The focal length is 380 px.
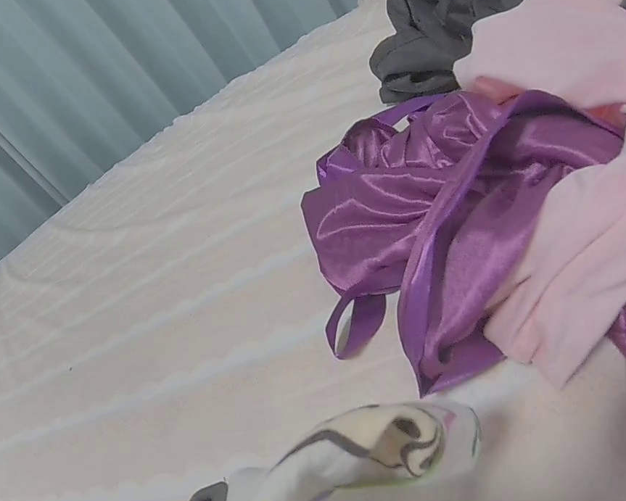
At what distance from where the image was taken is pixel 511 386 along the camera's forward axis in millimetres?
152

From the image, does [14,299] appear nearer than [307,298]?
No

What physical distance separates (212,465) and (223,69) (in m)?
1.27

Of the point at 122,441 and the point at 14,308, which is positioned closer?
the point at 122,441

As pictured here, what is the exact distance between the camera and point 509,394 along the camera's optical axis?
0.15 metres

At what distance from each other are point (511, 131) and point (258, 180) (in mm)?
290

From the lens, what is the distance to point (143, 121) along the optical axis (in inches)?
48.20

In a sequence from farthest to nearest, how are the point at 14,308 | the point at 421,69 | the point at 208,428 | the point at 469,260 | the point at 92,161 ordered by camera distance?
the point at 92,161 > the point at 14,308 > the point at 421,69 > the point at 208,428 > the point at 469,260

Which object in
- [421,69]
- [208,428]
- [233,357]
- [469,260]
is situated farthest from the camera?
[421,69]

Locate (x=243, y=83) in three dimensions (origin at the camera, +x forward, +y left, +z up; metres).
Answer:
(0.810, 0.143, 0.378)

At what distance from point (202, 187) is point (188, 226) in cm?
8.6

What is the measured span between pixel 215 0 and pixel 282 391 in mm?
1255

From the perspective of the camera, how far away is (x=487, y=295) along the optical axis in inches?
5.37

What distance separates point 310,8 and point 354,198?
3.872ft

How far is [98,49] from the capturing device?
104.9cm

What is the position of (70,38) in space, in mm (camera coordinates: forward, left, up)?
(1003, 760, 739)

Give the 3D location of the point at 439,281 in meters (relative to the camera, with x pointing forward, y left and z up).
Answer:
(0.146, -0.049, -0.011)

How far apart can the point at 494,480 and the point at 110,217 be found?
2.241ft

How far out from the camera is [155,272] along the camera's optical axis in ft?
1.23

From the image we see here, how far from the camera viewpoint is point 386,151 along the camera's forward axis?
0.24m

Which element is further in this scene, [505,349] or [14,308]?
[14,308]

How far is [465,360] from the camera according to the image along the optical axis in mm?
152

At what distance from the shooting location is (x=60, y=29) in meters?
0.97
